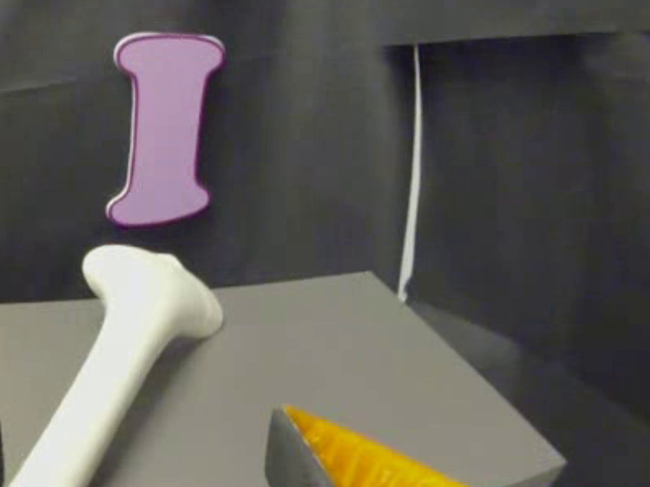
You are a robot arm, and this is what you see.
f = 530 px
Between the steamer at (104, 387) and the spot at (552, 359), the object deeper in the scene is the spot at (552, 359).
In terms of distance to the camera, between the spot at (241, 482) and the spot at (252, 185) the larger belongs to the spot at (252, 185).
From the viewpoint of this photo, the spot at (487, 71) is 23.0 inches away.
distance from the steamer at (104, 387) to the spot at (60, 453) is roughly 2.0 inches
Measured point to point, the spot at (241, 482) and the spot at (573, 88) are 20.0 inches apart.
